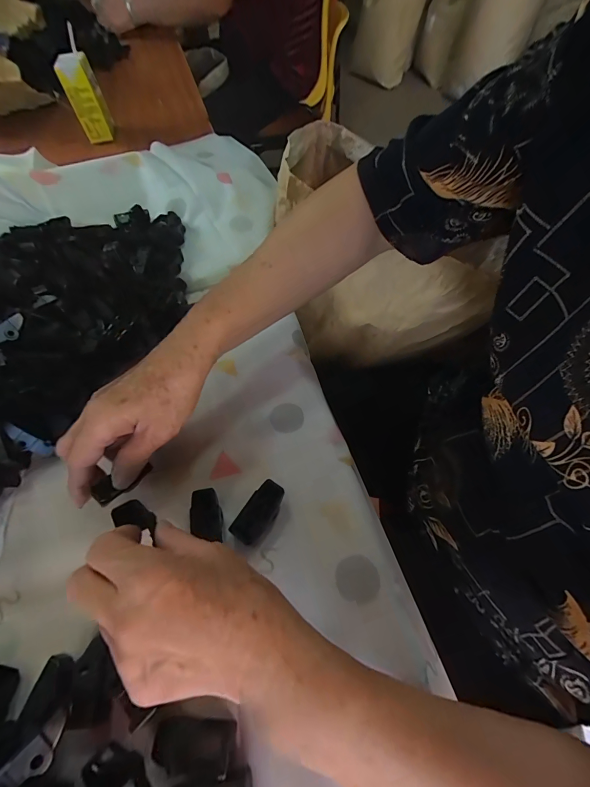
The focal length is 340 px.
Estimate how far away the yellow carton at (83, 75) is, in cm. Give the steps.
Edge pixels: (67, 30), (113, 130)
Actual size ≈ 20.2 cm
Apparent size = √((113 − 67)² + (130 − 30)²) = 110 px
Depth = focal length × actual size / apparent size = 340 × 20.2 / 110 = 62.4 cm
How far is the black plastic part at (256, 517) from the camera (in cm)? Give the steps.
Edge pixels: (280, 485), (239, 542)
Actual size ≈ 5.6 cm
Apparent size = √((280 − 239)² + (542 − 485)²) = 70 px
Depth = focal length × actual size / apparent size = 340 × 5.6 / 70 = 27.2 cm
